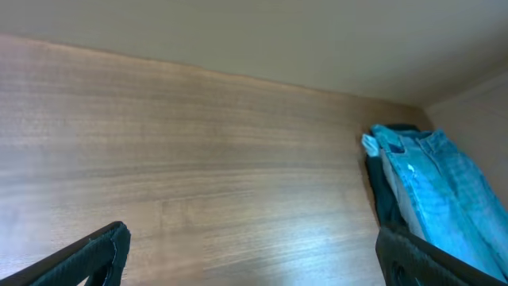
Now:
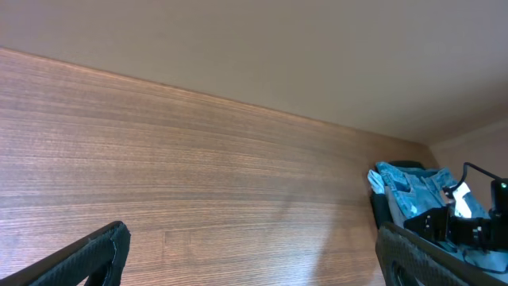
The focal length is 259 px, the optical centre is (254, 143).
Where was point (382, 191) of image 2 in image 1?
[376, 153]
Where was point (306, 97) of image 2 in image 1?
[296, 63]
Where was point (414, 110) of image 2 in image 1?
[407, 71]
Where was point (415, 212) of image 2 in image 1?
[409, 172]
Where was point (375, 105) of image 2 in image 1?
[366, 68]
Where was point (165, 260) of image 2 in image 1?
[163, 228]
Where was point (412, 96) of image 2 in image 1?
[404, 56]
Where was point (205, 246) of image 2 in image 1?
[203, 214]
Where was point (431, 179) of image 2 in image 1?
[425, 140]
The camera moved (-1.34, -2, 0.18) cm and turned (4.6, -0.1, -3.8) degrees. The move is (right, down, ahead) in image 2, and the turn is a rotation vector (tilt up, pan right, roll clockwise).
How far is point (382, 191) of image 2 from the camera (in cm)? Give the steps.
Same point in image 1: (376, 153)
Lens distortion: small
Without the rotation = (376, 153) rotated by (-4.6, 0.1, 3.8) degrees = (376, 182)
Parallax in y = 182 − 191 = -9 px, too small to triangulate
Estimated depth ≈ 62.6 cm
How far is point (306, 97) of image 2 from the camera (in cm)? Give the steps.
Same point in image 1: (296, 63)
Lens distortion: small
Without the rotation = (296, 63) rotated by (-4.6, 0.1, 3.8) degrees = (300, 88)
Parallax in y = 88 − 97 = -9 px, too small to triangulate
Estimated depth ≈ 58.8 cm
